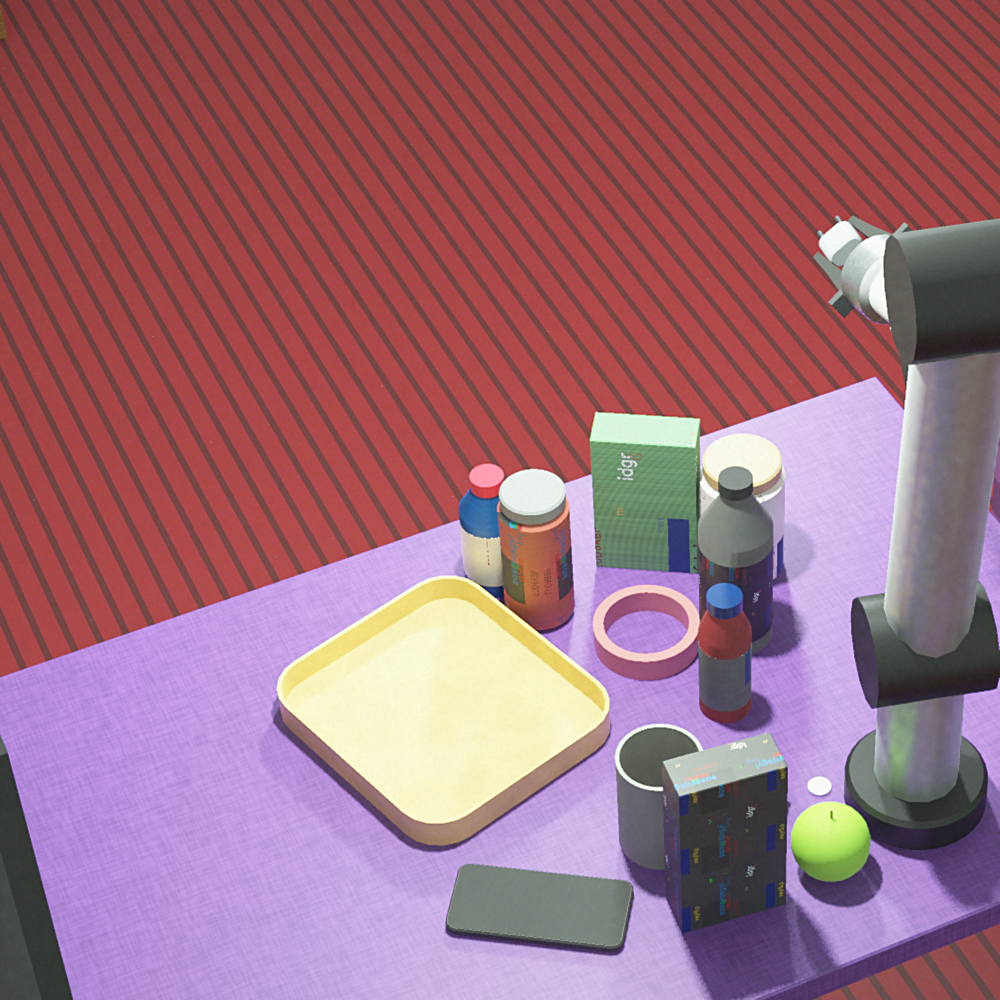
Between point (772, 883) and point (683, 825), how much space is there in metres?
0.125

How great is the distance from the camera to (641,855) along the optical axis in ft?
7.601

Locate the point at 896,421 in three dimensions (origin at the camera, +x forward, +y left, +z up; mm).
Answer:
(2705, -379, 75)

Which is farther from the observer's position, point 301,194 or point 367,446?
point 301,194

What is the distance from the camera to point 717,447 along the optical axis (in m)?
2.501

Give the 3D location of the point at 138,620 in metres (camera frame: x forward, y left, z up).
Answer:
(3.706, 0.473, -0.158)

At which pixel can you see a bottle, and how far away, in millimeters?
(738, 550), 2404 millimeters

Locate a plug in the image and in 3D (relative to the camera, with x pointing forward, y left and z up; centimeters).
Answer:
(839, 242), at (232.4, -27.9, 21.1)

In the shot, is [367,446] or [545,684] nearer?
[545,684]

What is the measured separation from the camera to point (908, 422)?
6.621 ft

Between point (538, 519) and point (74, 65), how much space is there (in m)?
2.453

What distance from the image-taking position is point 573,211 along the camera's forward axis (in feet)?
14.079

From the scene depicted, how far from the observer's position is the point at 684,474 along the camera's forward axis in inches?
97.95

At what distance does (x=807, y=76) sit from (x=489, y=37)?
53.1 cm

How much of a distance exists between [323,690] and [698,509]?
0.372m

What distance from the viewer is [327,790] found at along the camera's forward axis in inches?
94.73

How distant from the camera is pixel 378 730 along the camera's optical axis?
2.449 meters

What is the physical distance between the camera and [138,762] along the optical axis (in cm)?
244.2

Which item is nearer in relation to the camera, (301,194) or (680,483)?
(680,483)
